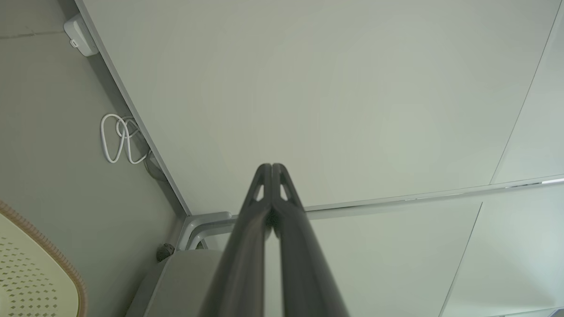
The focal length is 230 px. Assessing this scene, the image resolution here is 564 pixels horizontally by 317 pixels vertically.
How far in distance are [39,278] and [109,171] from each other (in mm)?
357

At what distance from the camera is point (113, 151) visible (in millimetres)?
683

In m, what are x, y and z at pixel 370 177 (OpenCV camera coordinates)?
(0.321, 0.067, 0.843)

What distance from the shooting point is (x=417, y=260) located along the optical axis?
3.627 feet

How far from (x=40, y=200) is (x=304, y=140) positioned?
67.5cm

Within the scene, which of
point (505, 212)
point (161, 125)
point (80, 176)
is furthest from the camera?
point (505, 212)

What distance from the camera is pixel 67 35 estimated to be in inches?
22.15

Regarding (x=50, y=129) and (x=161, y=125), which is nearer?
(x=50, y=129)

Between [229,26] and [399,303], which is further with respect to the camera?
[399,303]

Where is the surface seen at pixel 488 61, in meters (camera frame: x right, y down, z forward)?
(0.571, -0.269, 0.617)

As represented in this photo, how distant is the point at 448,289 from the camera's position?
1.216 m

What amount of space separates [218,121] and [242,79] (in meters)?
0.157

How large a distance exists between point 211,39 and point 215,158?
376 millimetres

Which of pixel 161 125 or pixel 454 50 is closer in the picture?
pixel 454 50

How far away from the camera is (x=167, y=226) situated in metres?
0.908

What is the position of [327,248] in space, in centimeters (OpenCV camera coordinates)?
(20.6, 40.4, 103.9)

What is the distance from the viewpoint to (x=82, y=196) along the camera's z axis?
22.17 inches

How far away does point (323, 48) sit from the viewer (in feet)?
1.979

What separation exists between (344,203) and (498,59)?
647 mm

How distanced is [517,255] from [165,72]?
5.420ft

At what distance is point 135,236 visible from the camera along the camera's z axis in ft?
2.396

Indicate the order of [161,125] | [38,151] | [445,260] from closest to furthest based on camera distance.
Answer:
[38,151]
[161,125]
[445,260]

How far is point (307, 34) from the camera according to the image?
58.4 centimetres
